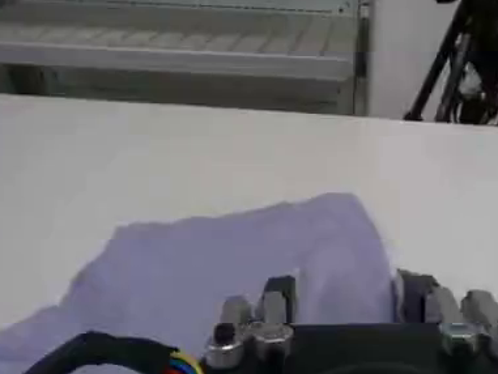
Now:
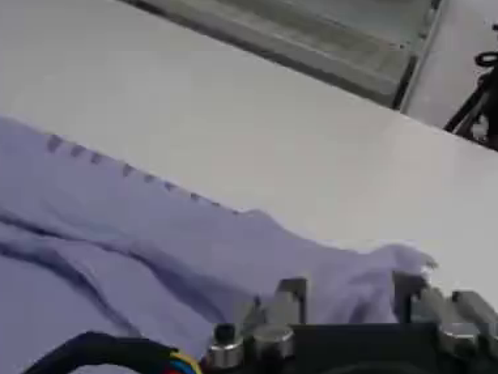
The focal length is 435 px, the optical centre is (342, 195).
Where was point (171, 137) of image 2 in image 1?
out of view
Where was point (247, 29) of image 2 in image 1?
[143, 54]
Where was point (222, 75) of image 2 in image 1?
[75, 164]
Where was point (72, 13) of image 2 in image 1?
out of view
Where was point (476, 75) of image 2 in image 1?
[440, 15]
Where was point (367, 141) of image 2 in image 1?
[350, 204]
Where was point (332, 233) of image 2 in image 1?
out of view
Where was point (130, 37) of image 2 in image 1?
out of view
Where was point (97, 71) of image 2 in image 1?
out of view
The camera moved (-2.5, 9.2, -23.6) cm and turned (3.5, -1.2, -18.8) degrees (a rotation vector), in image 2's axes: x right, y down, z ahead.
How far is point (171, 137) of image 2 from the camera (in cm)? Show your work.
In image 1: out of view, so can't triangulate
Estimated depth ≈ 40.5 cm
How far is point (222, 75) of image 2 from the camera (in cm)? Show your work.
In image 1: (75, 164)
Lens distortion: small
Without the rotation = (75, 164) rotated by (-3.5, 1.2, 18.8) degrees = (109, 109)
Disparity in x = 109 - 222 = -113 px
Pixels from centre = 109 - 342 = -233 px
Depth = (focal length × move right - pixels from centre × move ahead) / disparity = (435 × (-2.5) - (-233) × (-23.6)) / (-113) = (-1087.5 - 5498.8) / (-113) = -6586.3 / (-113) = 58.3 cm
